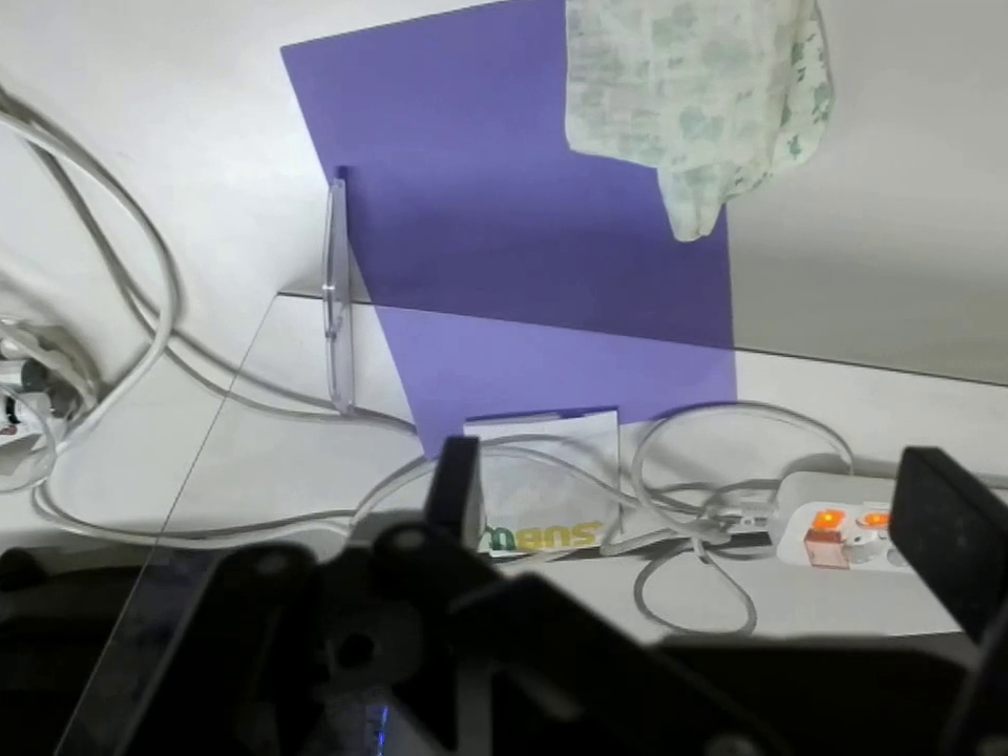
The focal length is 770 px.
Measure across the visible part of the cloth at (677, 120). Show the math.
Actual size ≈ 16.5 cm
Endpoints: (566, 120), (827, 120)
Size in the image = 827 - 566 = 261 px
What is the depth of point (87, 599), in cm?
68.1
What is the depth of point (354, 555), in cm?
11.9
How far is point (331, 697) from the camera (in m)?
0.12
